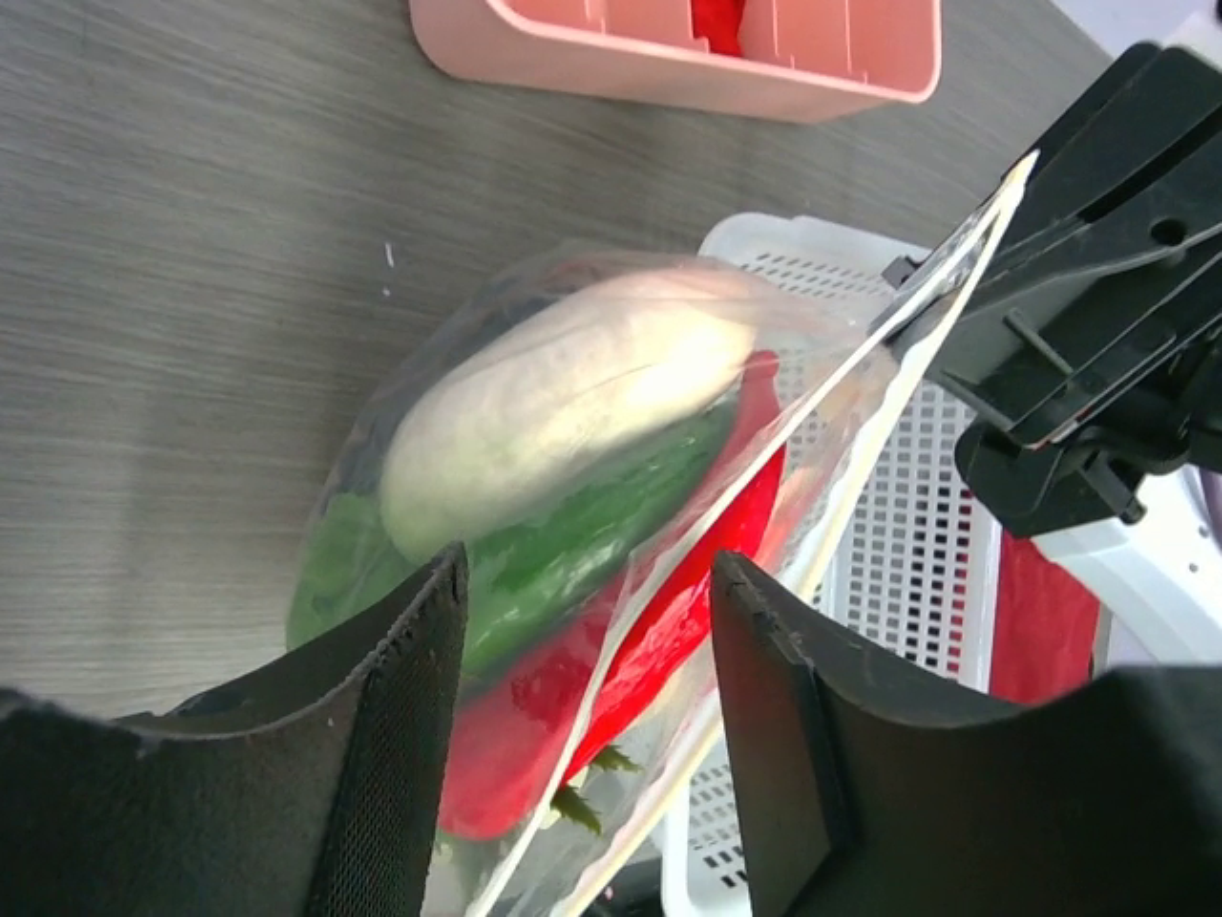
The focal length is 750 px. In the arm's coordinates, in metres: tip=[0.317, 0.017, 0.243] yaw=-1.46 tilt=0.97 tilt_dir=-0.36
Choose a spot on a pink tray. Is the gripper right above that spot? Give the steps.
Pink tray: at (821, 58)
Spot straight below the gripper: (495, 528)
Error right in the image: about 0.267 m
Error up in the image: about 0.238 m
Image right, in the arm's axes = (cos(yaw), sin(yaw)) = (cos(-1.46), sin(-1.46)) = (0.111, -0.994)
Image up, in the arm's axes = (-sin(yaw), cos(yaw)) = (0.994, 0.111)
Move = error right * image right + error up * image up = 0.267 * (0.111, -0.994) + 0.238 * (0.994, 0.111) = (0.266, -0.239) m
Target = tip + move = (0.317, 0.017) + (0.266, -0.239) = (0.583, -0.222) m
Distance to move = sqrt(0.266^2 + (-0.239)^2) = 0.358 m
Lined up (within 0.02 m)? 0.358 >= 0.02, so no
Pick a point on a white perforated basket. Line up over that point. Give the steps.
White perforated basket: at (909, 581)
Spot straight below the gripper: (495, 528)
Error right in the image: about 0.372 m
Error up in the image: about -0.080 m
Image right, in the arm's axes = (cos(yaw), sin(yaw)) = (cos(-1.46), sin(-1.46)) = (0.111, -0.994)
Image up, in the arm's axes = (-sin(yaw), cos(yaw)) = (0.994, 0.111)
Move = error right * image right + error up * image up = 0.372 * (0.111, -0.994) + (-0.080) * (0.994, 0.111) = (-0.038, -0.379) m
Target = tip + move = (0.317, 0.017) + (-0.038, -0.379) = (0.279, -0.362) m
Distance to move = sqrt((-0.038)^2 + (-0.379)^2) = 0.381 m
Lined up to begin with (within 0.02 m)? 0.381 >= 0.02, so no
